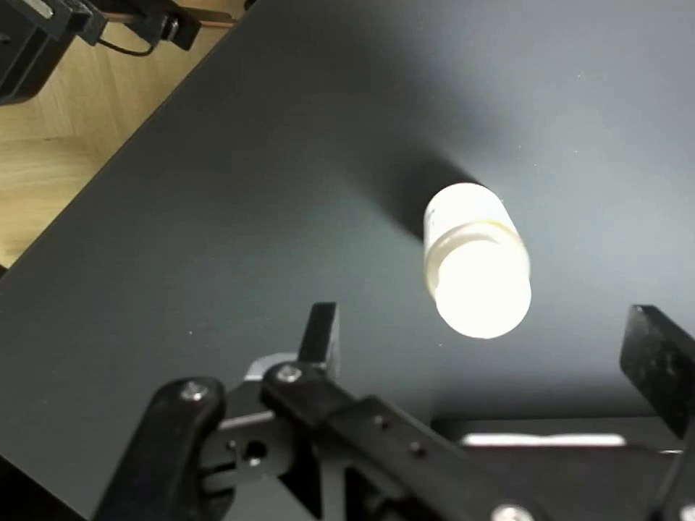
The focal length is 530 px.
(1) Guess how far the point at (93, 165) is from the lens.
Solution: 124.0 centimetres
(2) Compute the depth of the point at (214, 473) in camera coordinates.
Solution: 11.0 centimetres
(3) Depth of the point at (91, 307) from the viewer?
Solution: 38.5 centimetres
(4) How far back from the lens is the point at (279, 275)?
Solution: 36.0 centimetres
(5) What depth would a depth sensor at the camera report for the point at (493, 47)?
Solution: 29.3 centimetres
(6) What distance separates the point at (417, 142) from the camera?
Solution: 31.7 centimetres
